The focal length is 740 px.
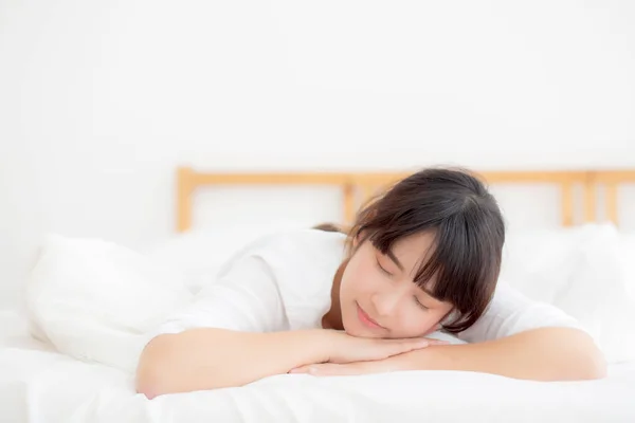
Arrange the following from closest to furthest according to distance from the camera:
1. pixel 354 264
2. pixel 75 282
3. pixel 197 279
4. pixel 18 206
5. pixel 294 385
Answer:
1. pixel 294 385
2. pixel 354 264
3. pixel 75 282
4. pixel 197 279
5. pixel 18 206

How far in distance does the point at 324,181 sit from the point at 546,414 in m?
1.54

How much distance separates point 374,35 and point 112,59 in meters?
0.81

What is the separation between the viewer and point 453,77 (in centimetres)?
231

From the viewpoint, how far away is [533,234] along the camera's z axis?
5.44ft

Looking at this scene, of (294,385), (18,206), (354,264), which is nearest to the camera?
(294,385)

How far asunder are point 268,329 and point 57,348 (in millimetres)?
313

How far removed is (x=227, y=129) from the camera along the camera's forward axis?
228 centimetres

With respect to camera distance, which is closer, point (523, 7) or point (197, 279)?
point (197, 279)

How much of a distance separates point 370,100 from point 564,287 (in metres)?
1.05

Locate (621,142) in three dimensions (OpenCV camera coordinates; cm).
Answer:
(93, -21, 228)

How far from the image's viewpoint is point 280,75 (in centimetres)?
230

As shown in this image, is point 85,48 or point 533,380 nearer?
point 533,380

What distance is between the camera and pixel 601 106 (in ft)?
7.54

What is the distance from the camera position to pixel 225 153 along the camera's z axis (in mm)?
2281

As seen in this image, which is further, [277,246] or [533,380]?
[277,246]

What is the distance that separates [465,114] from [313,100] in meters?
0.47

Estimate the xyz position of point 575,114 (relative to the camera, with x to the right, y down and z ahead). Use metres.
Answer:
(0.80, -0.30, 2.29)

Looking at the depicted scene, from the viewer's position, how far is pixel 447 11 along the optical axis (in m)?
2.32

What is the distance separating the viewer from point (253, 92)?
2297 millimetres

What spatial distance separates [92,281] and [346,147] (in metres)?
1.21

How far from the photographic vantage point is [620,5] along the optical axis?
7.51 ft

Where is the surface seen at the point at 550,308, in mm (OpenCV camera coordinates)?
(341, 142, 1087)
